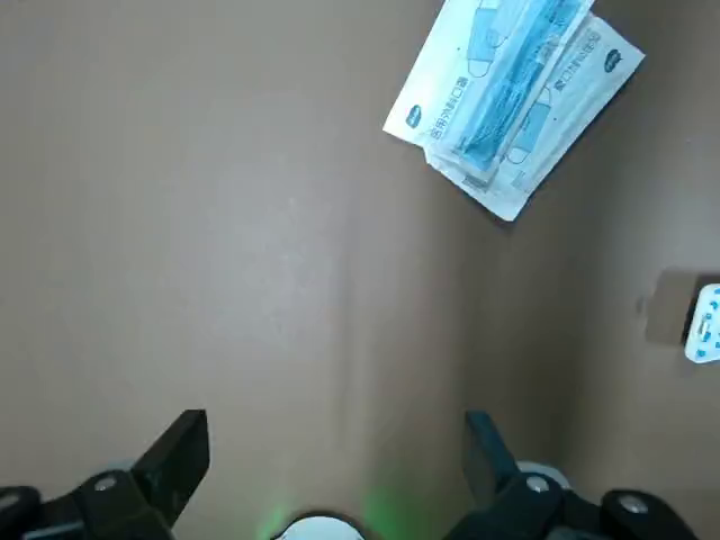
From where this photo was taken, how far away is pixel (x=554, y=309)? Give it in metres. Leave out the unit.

0.608

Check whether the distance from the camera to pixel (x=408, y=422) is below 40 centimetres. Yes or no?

no

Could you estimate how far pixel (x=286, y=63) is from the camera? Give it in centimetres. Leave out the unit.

52.3

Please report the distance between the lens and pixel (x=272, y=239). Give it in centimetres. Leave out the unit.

58.7

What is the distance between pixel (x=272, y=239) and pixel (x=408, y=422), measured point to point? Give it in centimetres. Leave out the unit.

34.2

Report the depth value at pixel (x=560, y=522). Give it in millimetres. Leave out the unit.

88

